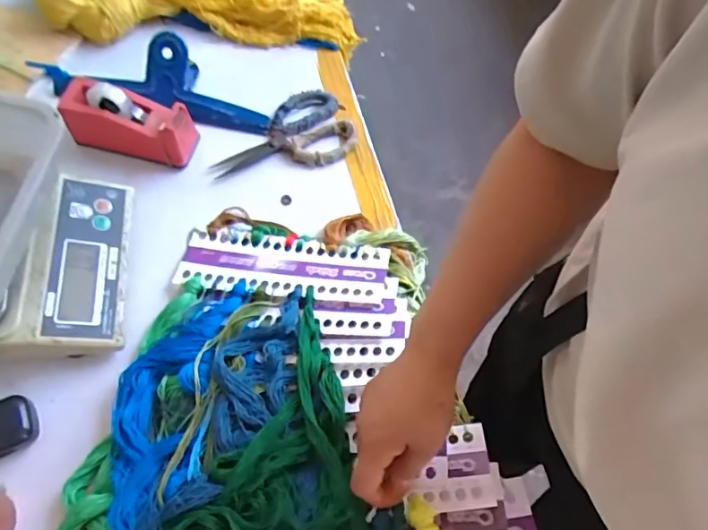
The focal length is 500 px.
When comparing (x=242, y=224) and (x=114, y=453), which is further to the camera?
(x=242, y=224)

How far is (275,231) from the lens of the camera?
24.27 inches

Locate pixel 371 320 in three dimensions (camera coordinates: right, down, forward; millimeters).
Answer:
(19, 59, 533)

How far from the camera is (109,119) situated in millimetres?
617

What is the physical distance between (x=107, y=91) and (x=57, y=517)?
0.48 m

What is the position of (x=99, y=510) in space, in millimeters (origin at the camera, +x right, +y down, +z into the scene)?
(-234, 225, 459)

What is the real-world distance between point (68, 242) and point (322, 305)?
0.29 metres

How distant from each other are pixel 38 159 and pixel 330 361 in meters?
0.38

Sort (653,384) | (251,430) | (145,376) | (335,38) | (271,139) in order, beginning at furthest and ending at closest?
(335,38)
(271,139)
(145,376)
(251,430)
(653,384)

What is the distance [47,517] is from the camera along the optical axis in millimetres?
490

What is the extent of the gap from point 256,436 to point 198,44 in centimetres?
60.7

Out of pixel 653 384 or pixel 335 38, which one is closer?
pixel 653 384

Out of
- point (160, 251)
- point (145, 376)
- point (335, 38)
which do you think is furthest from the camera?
point (335, 38)

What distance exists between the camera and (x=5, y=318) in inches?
19.39

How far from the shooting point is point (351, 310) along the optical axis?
544 millimetres

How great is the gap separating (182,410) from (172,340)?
77mm

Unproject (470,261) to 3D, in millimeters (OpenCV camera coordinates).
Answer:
(84, -2, 364)

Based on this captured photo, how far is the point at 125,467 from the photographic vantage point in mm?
469

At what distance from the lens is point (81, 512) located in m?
0.46

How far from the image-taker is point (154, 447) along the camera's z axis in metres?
0.48

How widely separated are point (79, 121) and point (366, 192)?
37.1cm

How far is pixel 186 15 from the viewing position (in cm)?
77.3
